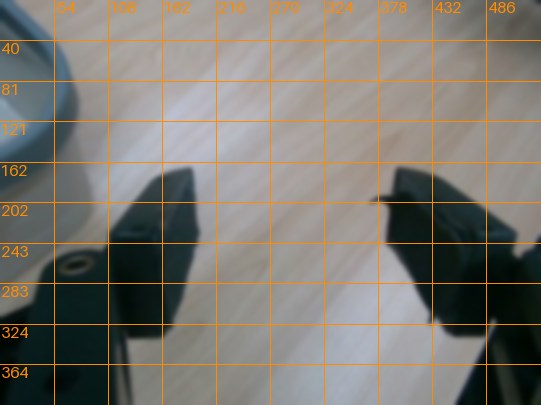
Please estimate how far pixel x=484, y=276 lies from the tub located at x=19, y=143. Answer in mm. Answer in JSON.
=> {"estimate_mm": 130}
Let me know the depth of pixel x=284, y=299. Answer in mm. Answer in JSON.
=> {"estimate_mm": 199}
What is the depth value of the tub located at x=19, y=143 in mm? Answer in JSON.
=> {"estimate_mm": 111}
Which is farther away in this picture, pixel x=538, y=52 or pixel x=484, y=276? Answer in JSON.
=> {"estimate": "pixel x=538, y=52"}
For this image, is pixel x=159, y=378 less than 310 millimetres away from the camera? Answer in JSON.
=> {"estimate": true}
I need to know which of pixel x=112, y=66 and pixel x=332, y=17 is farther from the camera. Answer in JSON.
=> {"estimate": "pixel x=332, y=17"}
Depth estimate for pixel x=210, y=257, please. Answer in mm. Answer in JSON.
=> {"estimate_mm": 200}
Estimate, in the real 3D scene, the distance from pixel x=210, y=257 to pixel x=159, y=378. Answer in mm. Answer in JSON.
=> {"estimate_mm": 64}
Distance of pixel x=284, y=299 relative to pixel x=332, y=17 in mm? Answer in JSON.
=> {"estimate_mm": 253}
